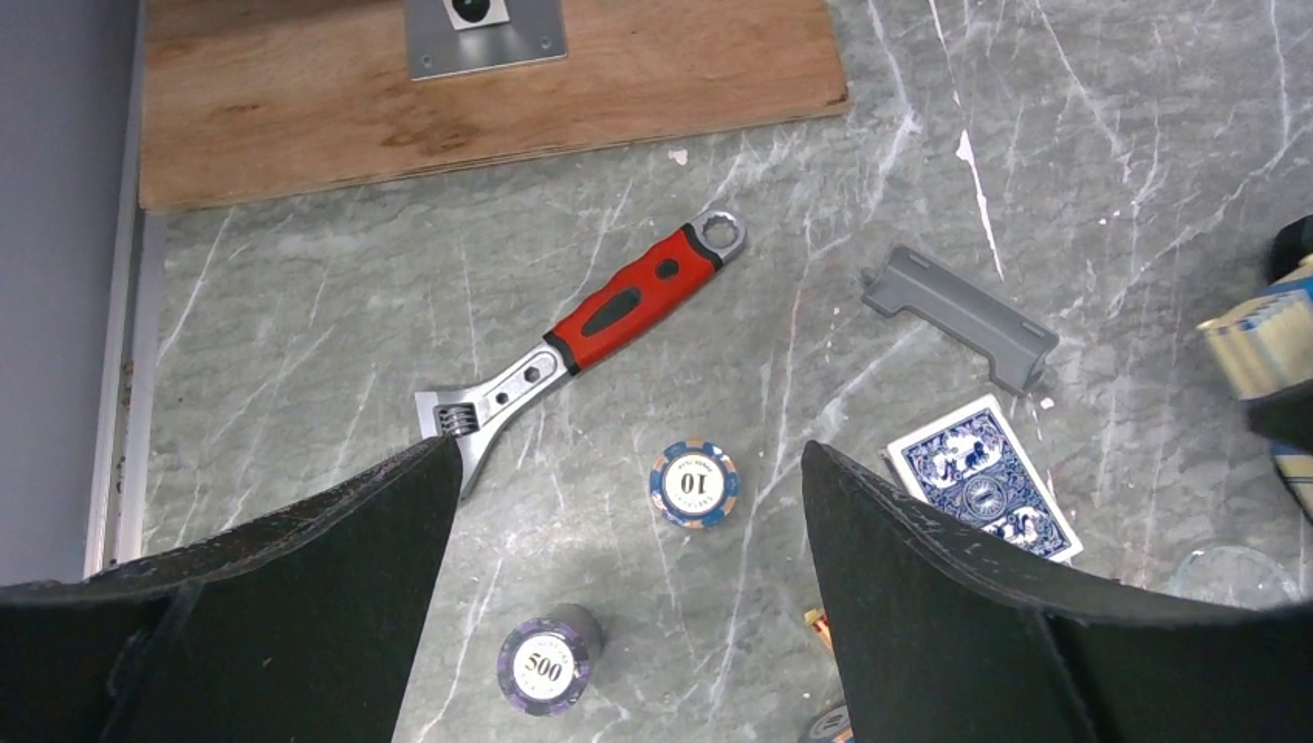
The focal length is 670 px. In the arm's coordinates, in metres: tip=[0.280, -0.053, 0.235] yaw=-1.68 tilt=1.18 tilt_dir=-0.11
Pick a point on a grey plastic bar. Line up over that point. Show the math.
Grey plastic bar: pixel (962, 316)
Spot straight below the gripper: (645, 524)
Gap right in the picture ≈ 0.179 m
Gap up in the picture ≈ 0.117 m
Picture right, in the arm's axes = (cos(yaw), sin(yaw)) = (cos(-1.68), sin(-1.68)) = (-0.109, -0.994)
Picture up, in the arm's axes = (-sin(yaw), cos(yaw)) = (0.994, -0.109)
Move = gap right × picture right + gap up × picture up = 0.179 × (-0.109, -0.994) + 0.117 × (0.994, -0.109) = (0.097, -0.191) m
Goal = tip + move = (0.280, -0.053) + (0.097, -0.191) = (0.377, -0.244) m
Length of the move = √(0.097² + (-0.191)²) = 0.214 m
Lined up already (within 0.02 m)? 0.214 ≥ 0.02, so no
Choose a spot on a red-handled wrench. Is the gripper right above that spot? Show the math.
Red-handled wrench: pixel (596, 333)
Spot straight below the gripper: (645, 524)
Gap right in the picture ≈ -0.028 m
Gap up in the picture ≈ 0.104 m
Picture right, in the arm's axes = (cos(yaw), sin(yaw)) = (cos(-1.68), sin(-1.68)) = (-0.109, -0.994)
Picture up, in the arm's axes = (-sin(yaw), cos(yaw)) = (0.994, -0.109)
Move = gap right × picture right + gap up × picture up = -0.028 × (-0.109, -0.994) + 0.104 × (0.994, -0.109) = (0.106, 0.016) m
Goal = tip + move = (0.280, -0.053) + (0.106, 0.016) = (0.386, -0.037) m
Length of the move = √(0.106² + 0.016²) = 0.107 m
Lined up (within 0.02 m)? 0.107 ≥ 0.02, so no
